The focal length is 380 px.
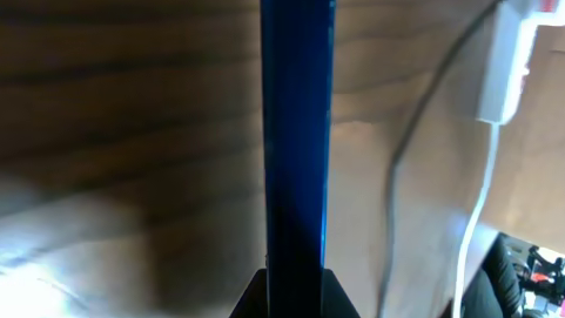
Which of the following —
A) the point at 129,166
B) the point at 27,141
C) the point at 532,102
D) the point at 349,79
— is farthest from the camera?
the point at 532,102

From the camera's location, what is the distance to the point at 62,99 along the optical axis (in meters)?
0.087

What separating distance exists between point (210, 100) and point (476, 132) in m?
0.364

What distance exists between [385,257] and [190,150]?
215mm

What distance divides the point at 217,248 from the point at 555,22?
0.334 m

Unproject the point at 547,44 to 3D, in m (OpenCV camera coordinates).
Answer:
(0.449, -0.195, 0.618)

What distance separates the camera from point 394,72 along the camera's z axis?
0.695 ft

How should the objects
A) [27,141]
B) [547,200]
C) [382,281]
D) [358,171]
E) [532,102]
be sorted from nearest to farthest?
[27,141], [358,171], [382,281], [532,102], [547,200]

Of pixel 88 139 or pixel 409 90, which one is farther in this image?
pixel 409 90

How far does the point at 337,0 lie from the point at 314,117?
11.2cm

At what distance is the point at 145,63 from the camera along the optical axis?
0.327 feet

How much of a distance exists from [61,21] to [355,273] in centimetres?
22.1

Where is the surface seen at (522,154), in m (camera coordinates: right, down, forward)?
(0.507, -0.010, 0.781)

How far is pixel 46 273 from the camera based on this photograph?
0.096 meters

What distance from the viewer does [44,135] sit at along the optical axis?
8.7 centimetres

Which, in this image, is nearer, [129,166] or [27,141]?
[27,141]

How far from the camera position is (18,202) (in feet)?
0.285

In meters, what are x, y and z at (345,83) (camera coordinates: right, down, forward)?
(0.030, -0.035, 0.177)

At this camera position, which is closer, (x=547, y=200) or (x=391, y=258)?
(x=391, y=258)

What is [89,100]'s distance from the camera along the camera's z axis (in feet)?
0.302

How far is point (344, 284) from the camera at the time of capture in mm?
243

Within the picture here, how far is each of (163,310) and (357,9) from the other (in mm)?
143

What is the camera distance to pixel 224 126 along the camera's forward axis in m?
0.127
